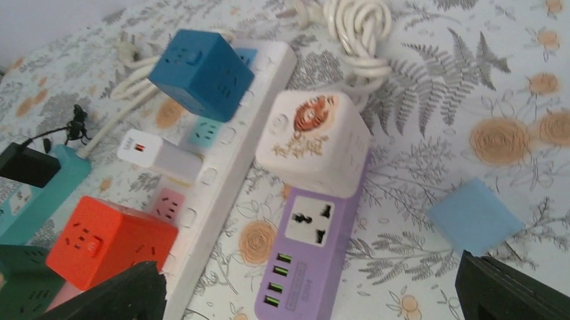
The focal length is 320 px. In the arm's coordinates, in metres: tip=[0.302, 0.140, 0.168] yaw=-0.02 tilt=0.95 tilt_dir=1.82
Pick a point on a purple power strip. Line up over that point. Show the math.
Purple power strip: at (303, 269)
Going straight down, the gripper lands at: (395, 303)
Offset right in the image ≈ -0.058 m
Offset up in the image ≈ 0.022 m
Image right, in the arm's axes = (cos(yaw), sin(yaw)) = (cos(-0.02), sin(-0.02)) = (1.000, -0.020)
Image up, in the arm's axes = (-sin(yaw), cos(yaw)) = (0.020, 1.000)
Move = offset right × image right + offset up × image up = -0.058 × (1.000, -0.020) + 0.022 × (0.020, 1.000) = (-0.058, 0.023) m
Goal = tip + move = (0.302, 0.140) + (-0.058, 0.023) = (0.244, 0.163) m
Length of the move = √((-0.058)² + 0.023²) = 0.062 m
Lined up already (within 0.02 m)? 0.062 ≥ 0.02, so no
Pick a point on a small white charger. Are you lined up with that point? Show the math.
Small white charger: at (150, 152)
Going straight down, the gripper lands at: (395, 303)
Offset right in the image ≈ -0.175 m
Offset up in the image ≈ 0.113 m
Image right, in the arm's axes = (cos(yaw), sin(yaw)) = (cos(-0.02), sin(-0.02)) = (1.000, -0.020)
Image up, in the arm's axes = (-sin(yaw), cos(yaw)) = (0.020, 1.000)
Move = offset right × image right + offset up × image up = -0.175 × (1.000, -0.020) + 0.113 × (0.020, 1.000) = (-0.173, 0.117) m
Goal = tip + move = (0.302, 0.140) + (-0.173, 0.117) = (0.129, 0.257) m
Length of the move = √((-0.173)² + 0.117²) = 0.209 m
Lined up (within 0.02 m)? 0.209 ≥ 0.02, so no
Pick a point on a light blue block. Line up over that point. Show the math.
Light blue block: at (475, 220)
Going straight down, the gripper lands at: (395, 303)
Offset right in the image ≈ 0.059 m
Offset up in the image ≈ 0.047 m
Image right, in the arm's axes = (cos(yaw), sin(yaw)) = (cos(-0.02), sin(-0.02)) = (1.000, -0.020)
Image up, in the arm's axes = (-sin(yaw), cos(yaw)) = (0.020, 1.000)
Move = offset right × image right + offset up × image up = 0.059 × (1.000, -0.020) + 0.047 × (0.020, 1.000) = (0.060, 0.046) m
Goal = tip + move = (0.302, 0.140) + (0.060, 0.046) = (0.362, 0.186) m
Length of the move = √(0.060² + 0.046²) = 0.076 m
Lined up already (within 0.02 m)? 0.076 ≥ 0.02, so no
